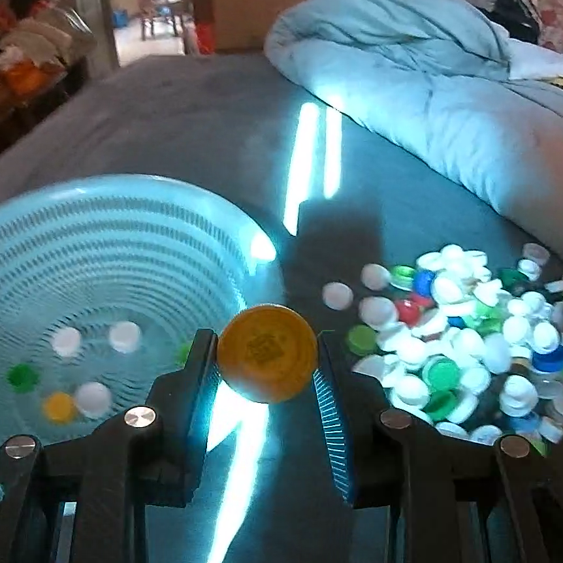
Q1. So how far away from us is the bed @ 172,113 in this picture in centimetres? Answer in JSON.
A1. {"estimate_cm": 81.7}

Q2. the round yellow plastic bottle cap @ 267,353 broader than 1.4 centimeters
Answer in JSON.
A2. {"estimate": true}

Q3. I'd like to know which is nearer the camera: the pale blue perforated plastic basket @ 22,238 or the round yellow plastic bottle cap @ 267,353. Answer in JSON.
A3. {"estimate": "round yellow plastic bottle cap"}

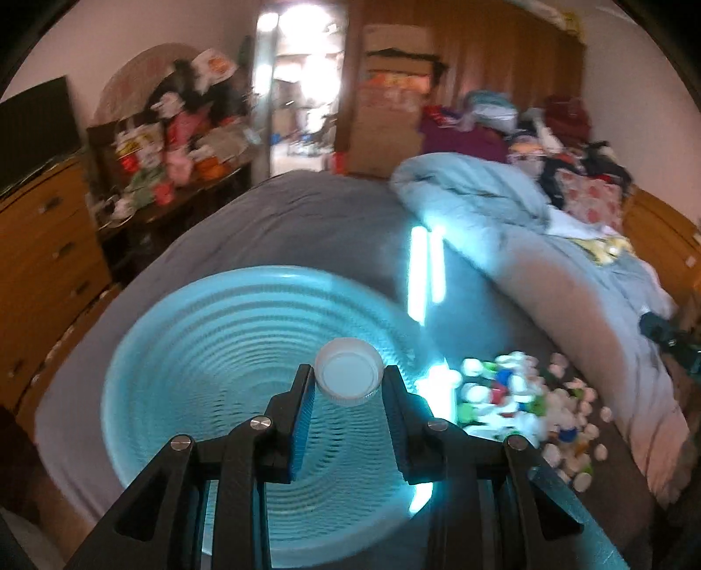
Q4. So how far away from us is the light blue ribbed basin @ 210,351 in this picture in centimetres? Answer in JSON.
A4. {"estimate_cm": 32.5}

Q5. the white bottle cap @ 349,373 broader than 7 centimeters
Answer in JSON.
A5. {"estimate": false}

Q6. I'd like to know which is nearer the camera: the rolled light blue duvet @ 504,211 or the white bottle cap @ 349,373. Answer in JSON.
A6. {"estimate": "white bottle cap"}

